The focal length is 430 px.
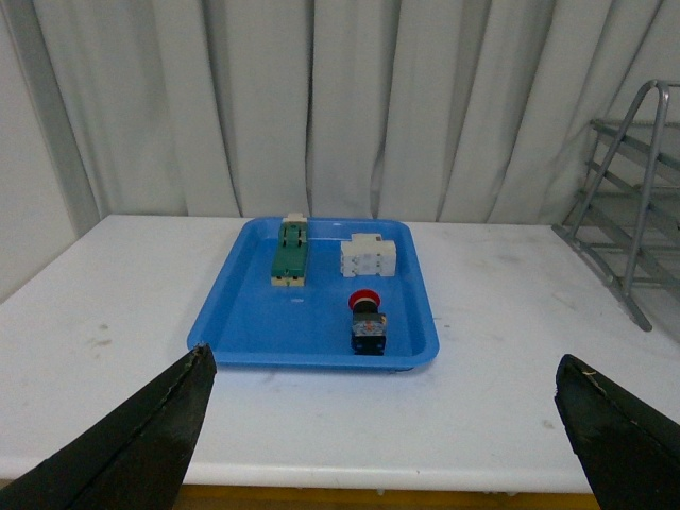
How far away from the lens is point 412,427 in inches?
15.40

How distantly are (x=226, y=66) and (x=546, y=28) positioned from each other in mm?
454

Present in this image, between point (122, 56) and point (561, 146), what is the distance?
67.1 centimetres

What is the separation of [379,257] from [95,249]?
0.446 metres

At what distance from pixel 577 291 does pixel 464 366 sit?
237 millimetres

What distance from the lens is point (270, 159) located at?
2.270 ft

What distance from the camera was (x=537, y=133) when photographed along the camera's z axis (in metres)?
0.645

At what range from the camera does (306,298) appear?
1.827 ft

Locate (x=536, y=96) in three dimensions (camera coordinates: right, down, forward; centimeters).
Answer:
(28.8, -24.2, 61.6)

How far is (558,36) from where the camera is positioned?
57.1cm

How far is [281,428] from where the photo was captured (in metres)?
0.390

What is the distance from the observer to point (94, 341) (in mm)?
483

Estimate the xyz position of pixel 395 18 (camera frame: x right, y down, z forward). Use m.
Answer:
(0.077, -0.333, 0.577)

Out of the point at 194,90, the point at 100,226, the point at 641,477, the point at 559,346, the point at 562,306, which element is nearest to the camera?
the point at 641,477

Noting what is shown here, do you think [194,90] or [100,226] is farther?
[100,226]

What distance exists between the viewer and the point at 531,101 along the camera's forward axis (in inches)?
24.49

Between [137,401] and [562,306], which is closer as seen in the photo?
[137,401]
